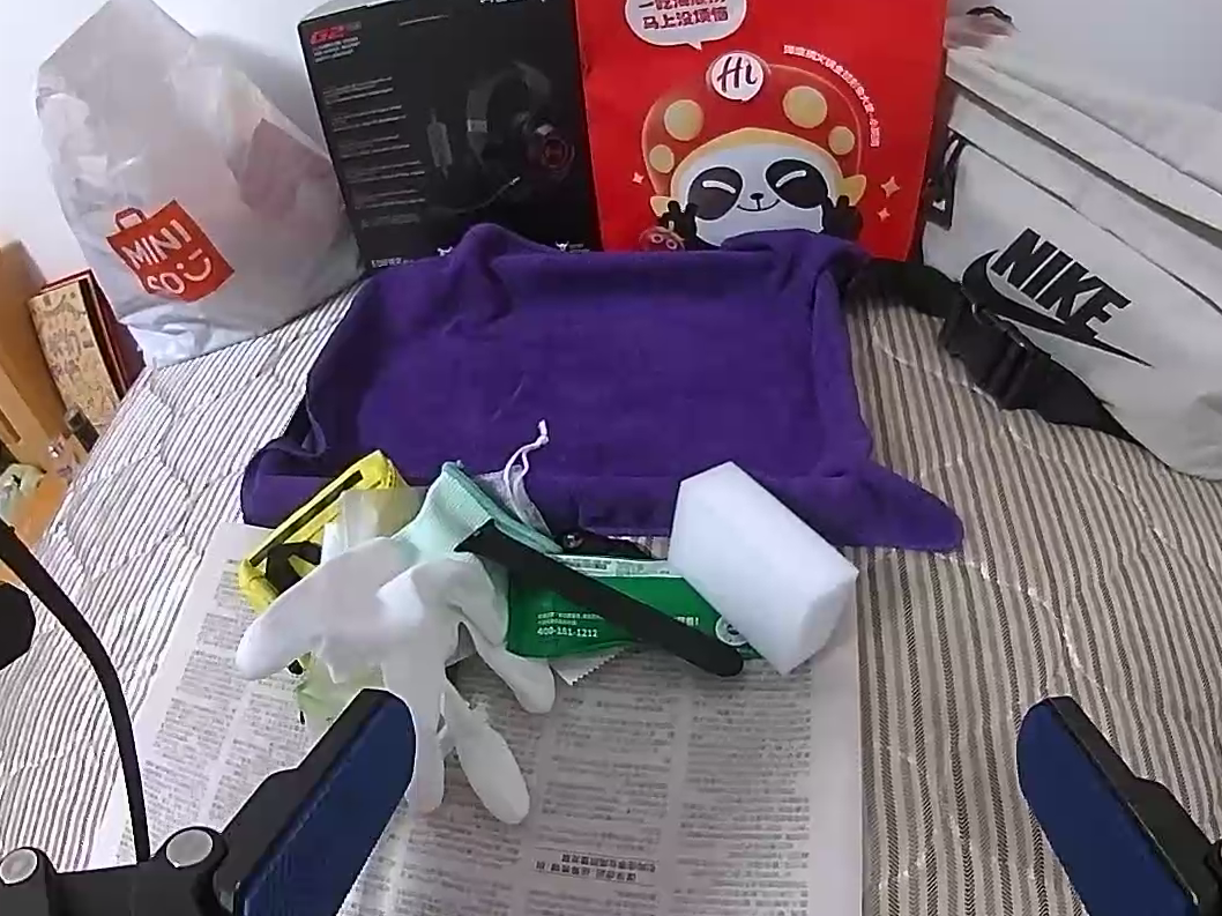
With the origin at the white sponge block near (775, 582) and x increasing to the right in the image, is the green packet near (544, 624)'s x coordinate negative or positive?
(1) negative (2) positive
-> 1
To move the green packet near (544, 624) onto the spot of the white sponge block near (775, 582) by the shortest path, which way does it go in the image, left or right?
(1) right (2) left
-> 1
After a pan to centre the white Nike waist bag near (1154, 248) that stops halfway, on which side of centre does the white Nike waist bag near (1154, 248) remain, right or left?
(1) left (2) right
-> 2
